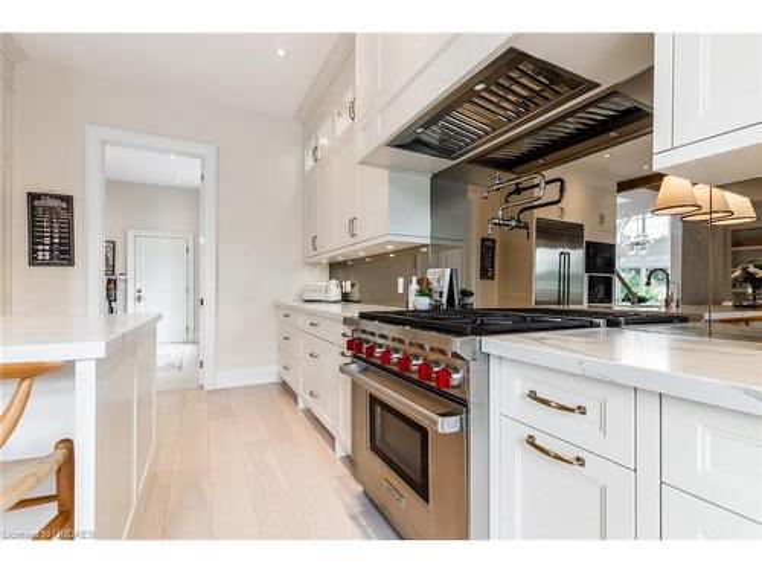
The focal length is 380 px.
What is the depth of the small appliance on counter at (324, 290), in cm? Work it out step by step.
Opposite edges: (301, 291), (342, 291)
Real size ≈ 38.9 cm
Size in pixels = 342 − 301 = 41 px
Depth = focal length × real size / size in pixels = 380 × 38.9 / 41 = 360.5 cm
